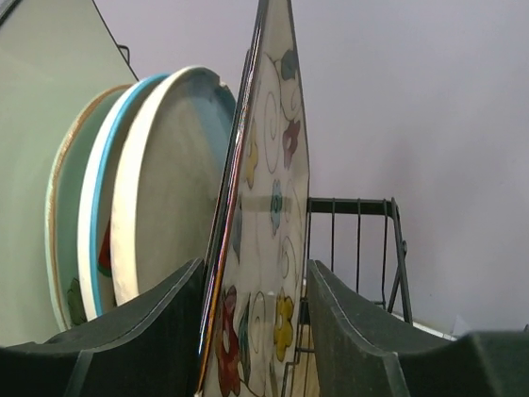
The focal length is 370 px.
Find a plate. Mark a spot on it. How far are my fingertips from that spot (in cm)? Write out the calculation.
Where the fingertips would meet: pixel (255, 268), depth ~ 14.9 cm
Plate: pixel (95, 282), depth ~ 15.6 cm
Ahead = object depth - fingertip depth = 15.6 - 14.9 = 0.7 cm
Right of the fingertips ~ -6.8 cm
Down from the fingertips ~ 0.7 cm
Straight-line distance = sqrt(ahead**2 + right**2 + down**2) = sqrt(0.7**2 + (-6.8)**2 + 0.7**2) = 6.9 cm
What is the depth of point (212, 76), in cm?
23.9
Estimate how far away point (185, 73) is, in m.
0.197
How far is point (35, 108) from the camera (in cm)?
19.0
